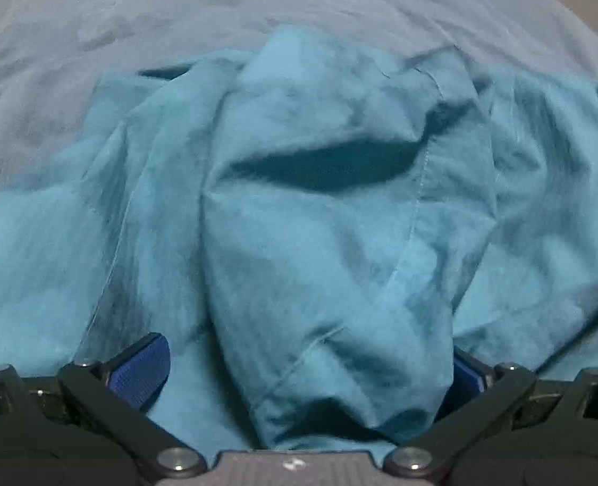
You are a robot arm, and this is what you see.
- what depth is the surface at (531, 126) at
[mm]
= 244
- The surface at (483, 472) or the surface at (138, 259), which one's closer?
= surface at (483, 472)
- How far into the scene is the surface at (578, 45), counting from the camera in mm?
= 547
